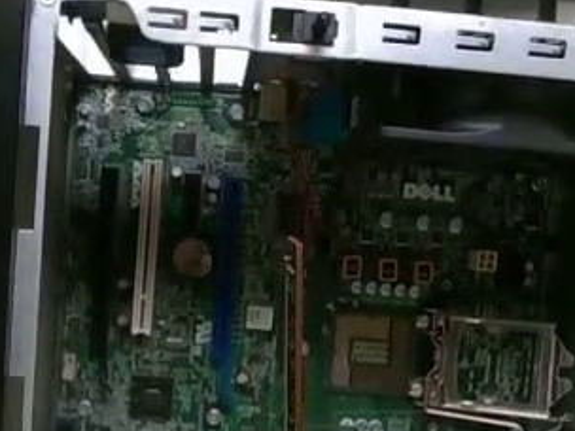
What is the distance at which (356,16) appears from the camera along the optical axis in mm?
225

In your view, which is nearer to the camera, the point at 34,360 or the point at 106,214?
the point at 34,360

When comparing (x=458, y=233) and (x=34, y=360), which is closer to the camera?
(x=34, y=360)

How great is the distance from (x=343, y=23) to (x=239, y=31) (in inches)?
1.21

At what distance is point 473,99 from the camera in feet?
0.81

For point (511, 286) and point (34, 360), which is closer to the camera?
point (34, 360)

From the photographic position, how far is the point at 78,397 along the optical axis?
1.215 feet

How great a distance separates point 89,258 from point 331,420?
15.0 centimetres

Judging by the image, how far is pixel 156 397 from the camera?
1.226 feet

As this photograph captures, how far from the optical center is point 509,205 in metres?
0.40

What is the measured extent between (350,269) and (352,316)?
0.03m

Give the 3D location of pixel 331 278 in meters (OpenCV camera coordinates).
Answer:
(0.022, 0.033, 0.384)

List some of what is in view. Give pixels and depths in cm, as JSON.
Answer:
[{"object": "metal rail", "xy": [477, 36], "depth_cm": 22.9}, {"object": "circuit board", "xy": [193, 350], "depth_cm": 37.7}]

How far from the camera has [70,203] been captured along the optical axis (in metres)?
0.37

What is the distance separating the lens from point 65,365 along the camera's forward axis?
368 millimetres

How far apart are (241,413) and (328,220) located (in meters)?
0.11

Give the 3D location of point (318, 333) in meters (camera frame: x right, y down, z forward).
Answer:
(0.016, 0.061, 0.383)

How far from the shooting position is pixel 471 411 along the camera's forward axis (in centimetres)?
37.6
